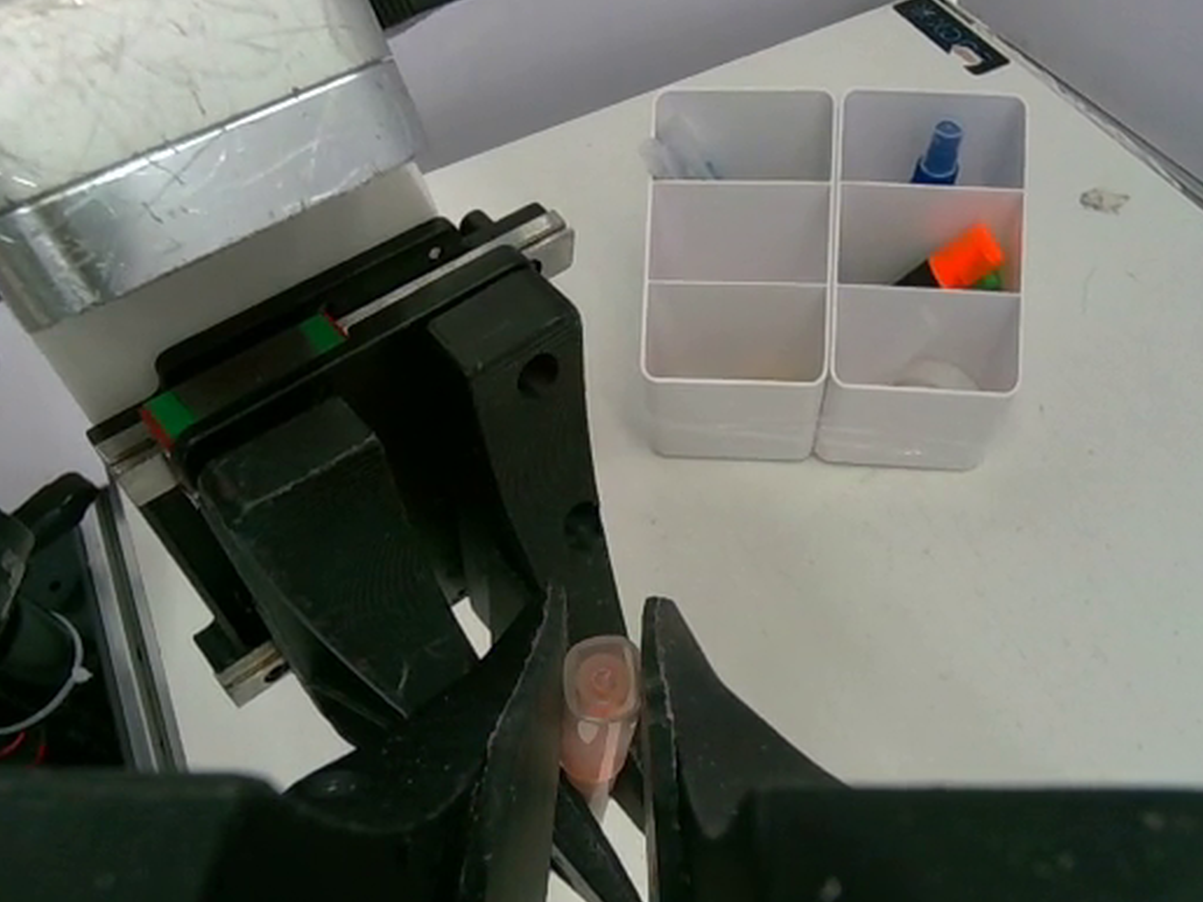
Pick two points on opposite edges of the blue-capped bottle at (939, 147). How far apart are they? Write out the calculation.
True size ≈ 3.0 cm
Endpoints: (934, 182), (943, 120)
Size in pixels = √((943 - 934)² + (182 - 120)²) = 63 px
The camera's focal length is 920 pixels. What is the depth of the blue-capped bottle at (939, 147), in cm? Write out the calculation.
Depth = focal length · true size / size in pixels = 920 · 3.0 / 63 = 43.8 cm
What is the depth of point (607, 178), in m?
0.643
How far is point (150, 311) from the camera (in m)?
0.120
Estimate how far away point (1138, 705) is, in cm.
43.5
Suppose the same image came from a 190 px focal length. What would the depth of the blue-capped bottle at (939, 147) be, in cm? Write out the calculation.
Depth = focal length · true size / size in pixels = 190 · 3.0 / 63 = 9.0 cm
